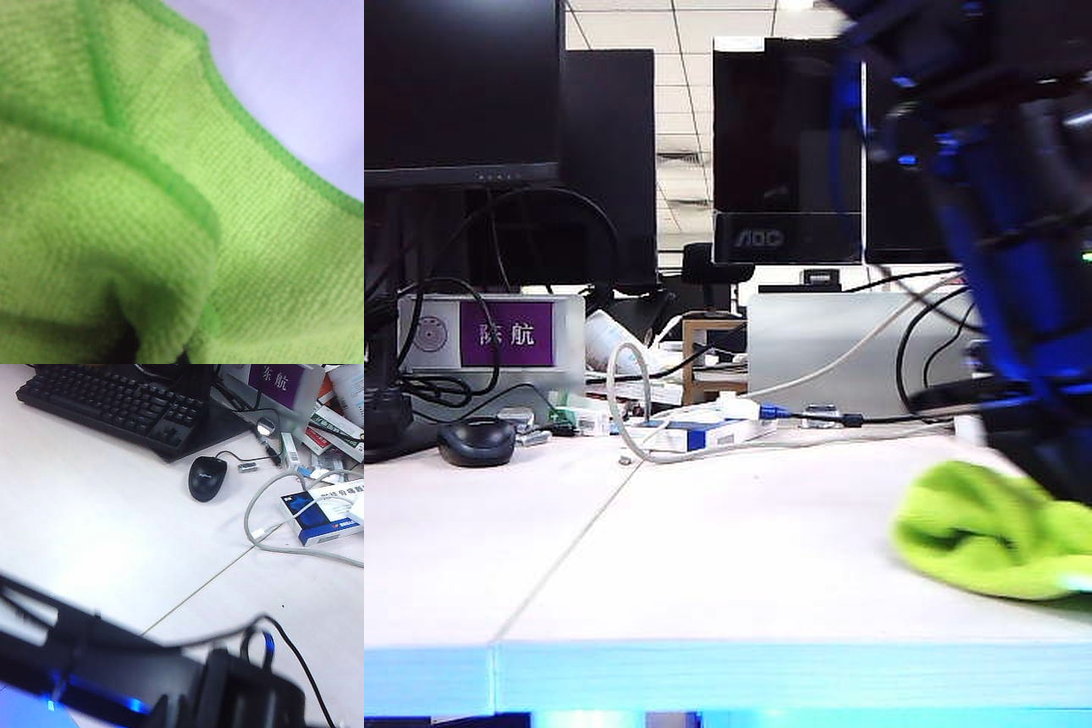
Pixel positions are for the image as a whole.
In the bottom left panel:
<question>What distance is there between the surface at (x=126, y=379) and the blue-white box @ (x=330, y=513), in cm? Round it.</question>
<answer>Around 48 cm.</answer>
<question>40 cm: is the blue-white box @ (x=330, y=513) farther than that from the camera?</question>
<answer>Yes.</answer>
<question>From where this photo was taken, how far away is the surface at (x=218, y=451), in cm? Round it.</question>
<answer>Around 75 cm.</answer>
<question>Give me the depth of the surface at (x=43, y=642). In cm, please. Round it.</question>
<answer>Around 17 cm.</answer>
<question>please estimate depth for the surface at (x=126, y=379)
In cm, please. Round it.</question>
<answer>Around 78 cm.</answer>
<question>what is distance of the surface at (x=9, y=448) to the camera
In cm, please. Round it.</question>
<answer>Around 72 cm.</answer>
